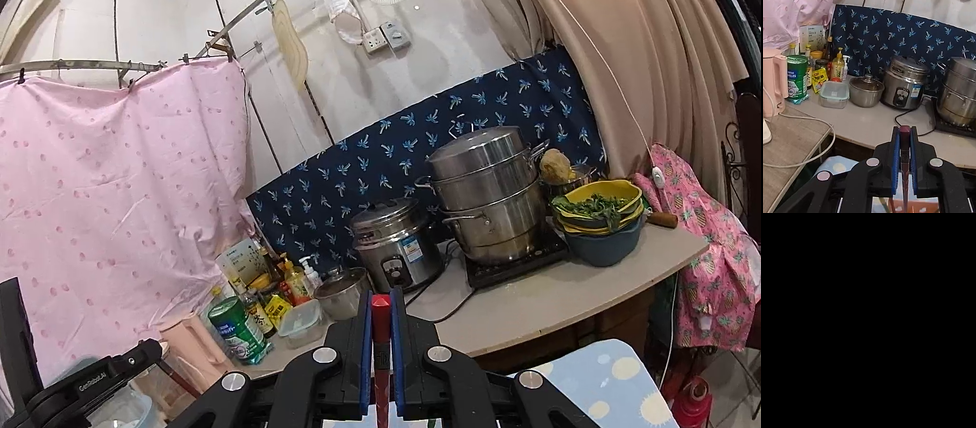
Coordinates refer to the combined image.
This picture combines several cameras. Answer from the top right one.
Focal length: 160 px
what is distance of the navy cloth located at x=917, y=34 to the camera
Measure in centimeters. 90.9 cm from the camera.
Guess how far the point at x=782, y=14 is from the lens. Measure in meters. It's about 0.586 m away.
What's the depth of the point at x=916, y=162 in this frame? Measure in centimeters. About 7.9 cm from the camera.
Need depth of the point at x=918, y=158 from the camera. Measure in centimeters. Approximately 8.1 cm.
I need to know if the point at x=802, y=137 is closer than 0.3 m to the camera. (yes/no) no
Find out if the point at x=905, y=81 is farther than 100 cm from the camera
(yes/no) no
